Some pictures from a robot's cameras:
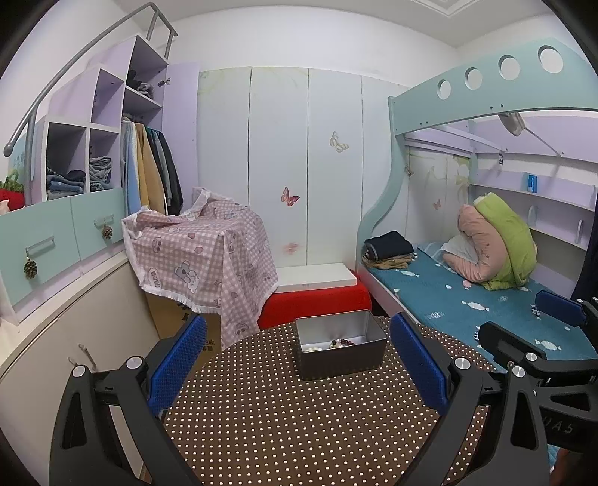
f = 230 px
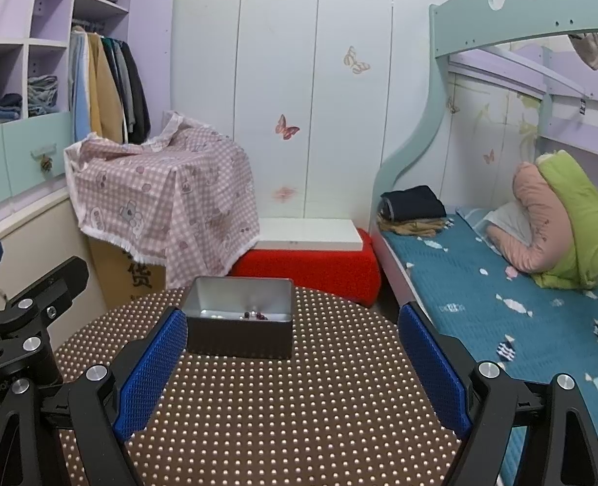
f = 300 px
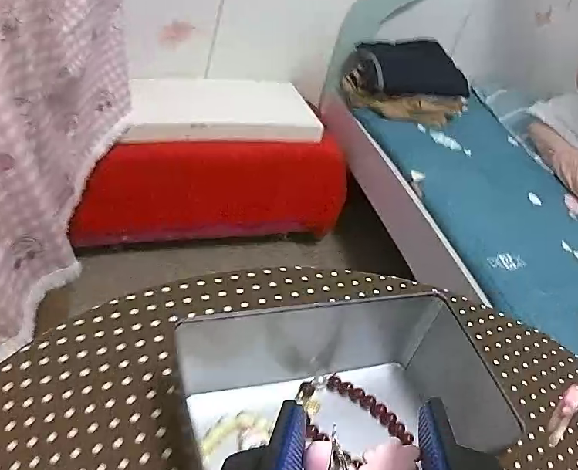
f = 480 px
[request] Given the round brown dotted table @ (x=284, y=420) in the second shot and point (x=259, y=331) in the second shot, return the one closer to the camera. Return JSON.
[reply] {"value": "round brown dotted table @ (x=284, y=420) in the second shot"}
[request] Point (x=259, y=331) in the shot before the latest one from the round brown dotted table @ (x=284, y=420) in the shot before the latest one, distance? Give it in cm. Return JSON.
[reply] {"value_cm": 11.3}
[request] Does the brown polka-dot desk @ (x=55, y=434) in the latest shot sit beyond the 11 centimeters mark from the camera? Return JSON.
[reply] {"value": true}
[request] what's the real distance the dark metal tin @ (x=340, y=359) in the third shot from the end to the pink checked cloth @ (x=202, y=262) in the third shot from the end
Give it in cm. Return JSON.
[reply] {"value_cm": 65.1}
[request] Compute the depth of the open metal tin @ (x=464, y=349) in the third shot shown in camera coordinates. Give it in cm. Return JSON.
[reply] {"value_cm": 22.9}
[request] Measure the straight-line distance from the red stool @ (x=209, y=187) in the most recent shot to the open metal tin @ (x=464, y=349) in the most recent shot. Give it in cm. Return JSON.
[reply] {"value_cm": 103.6}
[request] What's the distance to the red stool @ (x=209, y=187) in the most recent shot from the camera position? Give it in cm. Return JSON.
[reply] {"value_cm": 120.6}
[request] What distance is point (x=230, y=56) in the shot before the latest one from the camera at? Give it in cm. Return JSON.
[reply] {"value_cm": 131.7}
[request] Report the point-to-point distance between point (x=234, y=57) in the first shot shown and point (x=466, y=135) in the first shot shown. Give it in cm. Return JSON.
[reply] {"value_cm": 172.7}
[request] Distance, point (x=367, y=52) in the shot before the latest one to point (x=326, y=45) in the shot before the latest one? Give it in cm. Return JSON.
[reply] {"value_cm": 21.7}
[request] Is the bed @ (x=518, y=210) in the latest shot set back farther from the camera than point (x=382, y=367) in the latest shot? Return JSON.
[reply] {"value": true}
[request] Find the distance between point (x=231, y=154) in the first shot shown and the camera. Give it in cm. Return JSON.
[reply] {"value_cm": 141.3}
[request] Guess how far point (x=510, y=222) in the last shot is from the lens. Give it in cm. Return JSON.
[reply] {"value_cm": 102.4}
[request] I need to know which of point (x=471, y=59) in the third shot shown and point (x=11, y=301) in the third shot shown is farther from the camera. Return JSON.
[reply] {"value": "point (x=471, y=59) in the third shot shown"}
